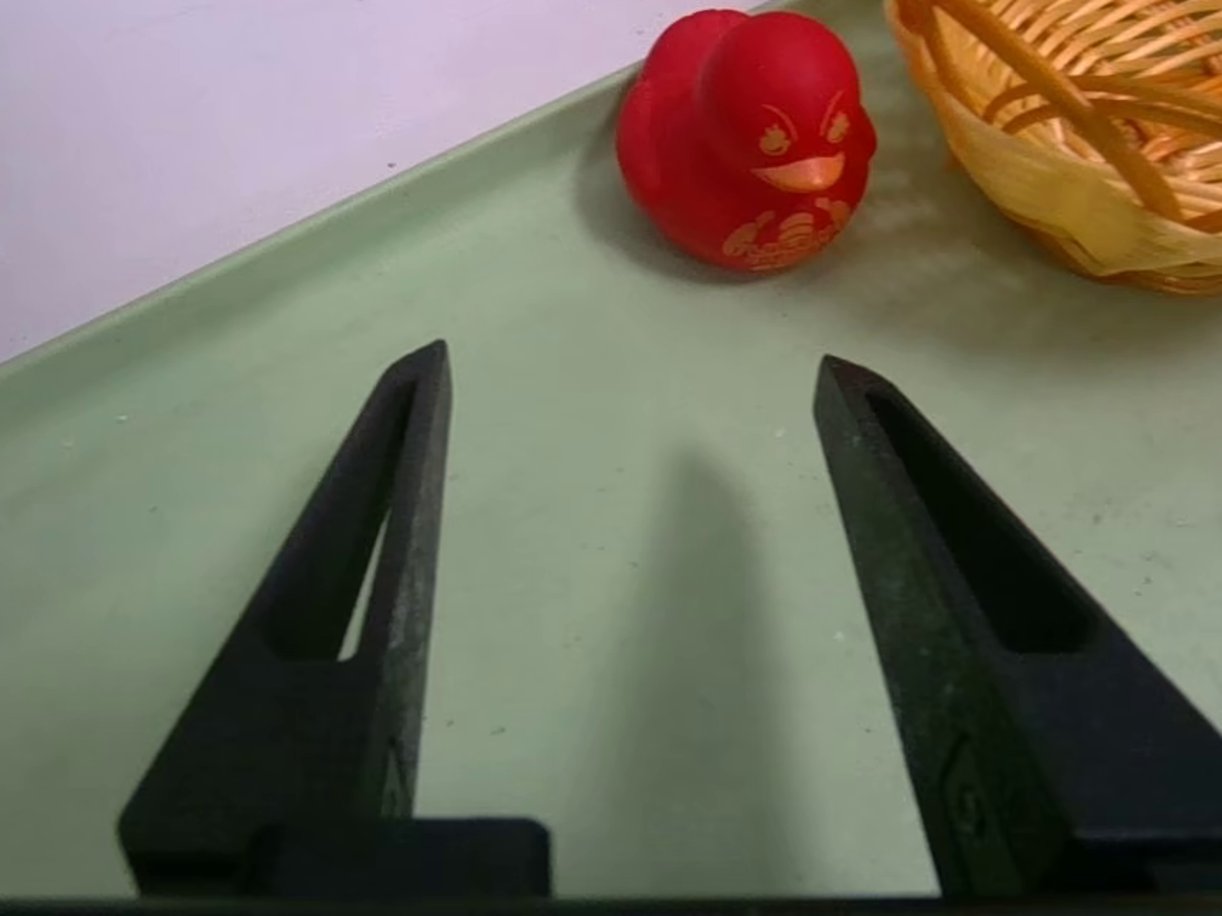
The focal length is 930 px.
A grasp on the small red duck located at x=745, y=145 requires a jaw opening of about 4.3 centimeters.
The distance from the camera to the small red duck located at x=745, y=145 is 14.3 centimeters.
